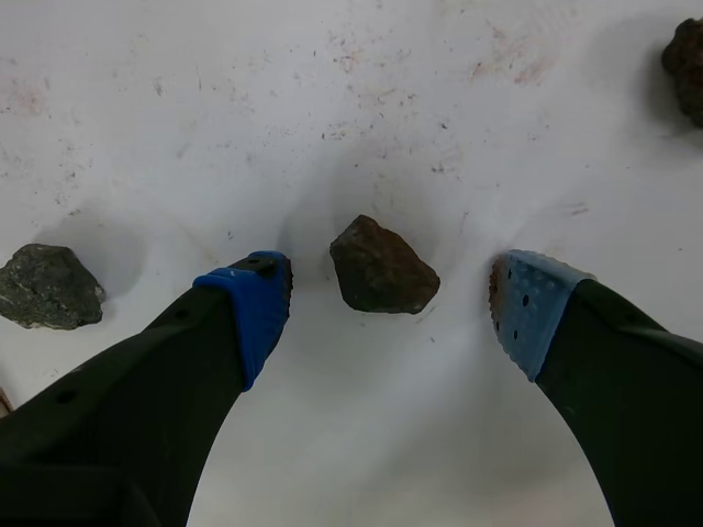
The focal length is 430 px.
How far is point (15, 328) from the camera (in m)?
0.129
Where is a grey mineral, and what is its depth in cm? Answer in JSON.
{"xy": [47, 288], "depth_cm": 10.4}
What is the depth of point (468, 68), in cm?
9.6
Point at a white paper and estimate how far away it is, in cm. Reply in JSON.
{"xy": [331, 89], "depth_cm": 9.9}
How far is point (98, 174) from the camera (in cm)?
10.9
